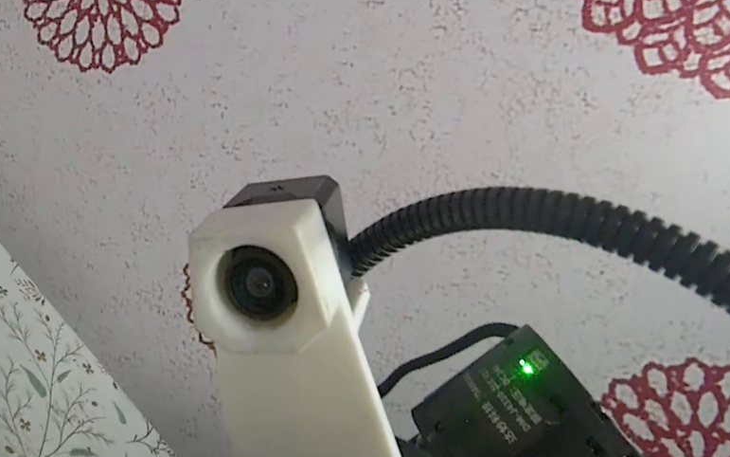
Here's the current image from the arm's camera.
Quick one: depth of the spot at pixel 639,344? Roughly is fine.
27 in

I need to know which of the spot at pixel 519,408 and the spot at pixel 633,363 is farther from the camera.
The spot at pixel 633,363

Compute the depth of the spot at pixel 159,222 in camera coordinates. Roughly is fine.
27 in

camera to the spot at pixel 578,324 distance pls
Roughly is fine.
27 in

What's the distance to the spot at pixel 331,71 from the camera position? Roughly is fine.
26 in

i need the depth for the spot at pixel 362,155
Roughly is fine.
26 in

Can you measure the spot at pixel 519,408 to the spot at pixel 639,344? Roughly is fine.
19 in

